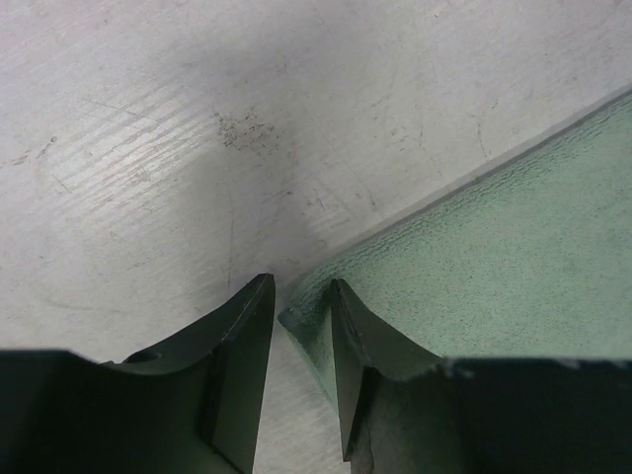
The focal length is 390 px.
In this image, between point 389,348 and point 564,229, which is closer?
point 389,348

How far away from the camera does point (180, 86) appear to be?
4.94 inches

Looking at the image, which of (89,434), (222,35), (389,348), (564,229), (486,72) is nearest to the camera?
(89,434)

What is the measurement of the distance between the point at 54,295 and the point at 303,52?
123 mm

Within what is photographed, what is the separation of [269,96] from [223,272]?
0.066 m

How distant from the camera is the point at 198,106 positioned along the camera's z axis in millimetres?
128

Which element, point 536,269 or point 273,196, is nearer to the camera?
point 273,196

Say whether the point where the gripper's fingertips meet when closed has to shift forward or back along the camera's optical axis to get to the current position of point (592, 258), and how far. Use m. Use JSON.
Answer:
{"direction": "forward", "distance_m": 0.030}

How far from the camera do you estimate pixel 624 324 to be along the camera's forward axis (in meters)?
0.197

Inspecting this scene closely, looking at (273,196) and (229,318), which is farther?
(273,196)

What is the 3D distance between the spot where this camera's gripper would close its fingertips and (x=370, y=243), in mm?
33

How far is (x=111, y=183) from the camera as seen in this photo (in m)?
0.131

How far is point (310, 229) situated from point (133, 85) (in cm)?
7.7

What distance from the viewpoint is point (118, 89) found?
4.82 inches

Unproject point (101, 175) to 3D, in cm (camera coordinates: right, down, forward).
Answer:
(-7.1, -2.2, 12.9)

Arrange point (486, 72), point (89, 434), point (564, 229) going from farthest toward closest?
point (564, 229) → point (486, 72) → point (89, 434)

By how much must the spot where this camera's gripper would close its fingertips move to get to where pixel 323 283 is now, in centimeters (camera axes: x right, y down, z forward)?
(0.9, 0.0, 0.6)

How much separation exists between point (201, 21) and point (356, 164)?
0.228 feet

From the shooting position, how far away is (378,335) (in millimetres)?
89

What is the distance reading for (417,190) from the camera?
0.500ft

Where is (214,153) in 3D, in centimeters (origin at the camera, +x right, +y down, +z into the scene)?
(-3.4, -3.0, 13.4)

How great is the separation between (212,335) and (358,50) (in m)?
0.105

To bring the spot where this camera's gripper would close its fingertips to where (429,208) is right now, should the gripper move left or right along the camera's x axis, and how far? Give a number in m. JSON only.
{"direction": "right", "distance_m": 0.051}

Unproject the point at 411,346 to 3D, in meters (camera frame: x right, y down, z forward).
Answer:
(0.021, 0.022, 0.082)

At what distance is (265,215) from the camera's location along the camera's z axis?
14.4 cm

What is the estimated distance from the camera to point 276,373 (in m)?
0.166

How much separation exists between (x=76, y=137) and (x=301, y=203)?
78mm
